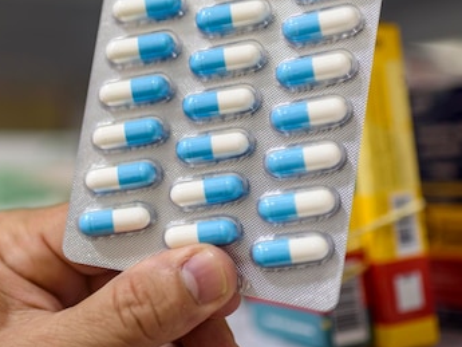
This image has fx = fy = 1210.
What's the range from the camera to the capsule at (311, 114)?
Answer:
13.5 inches
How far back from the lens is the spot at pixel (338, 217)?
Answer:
13.4 inches
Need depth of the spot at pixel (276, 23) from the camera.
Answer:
14.1 inches
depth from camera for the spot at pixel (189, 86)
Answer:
14.4 inches
